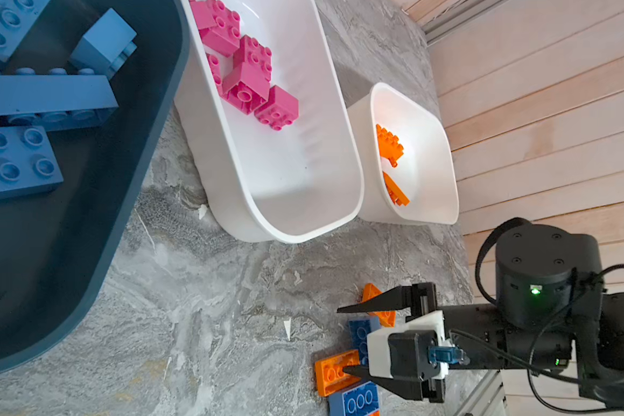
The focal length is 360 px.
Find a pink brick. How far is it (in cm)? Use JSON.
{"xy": [244, 84], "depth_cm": 32.4}
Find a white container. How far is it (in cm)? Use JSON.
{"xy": [284, 185], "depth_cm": 37.8}
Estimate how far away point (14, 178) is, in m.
0.193
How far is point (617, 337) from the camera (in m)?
0.282
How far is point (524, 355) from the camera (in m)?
0.311
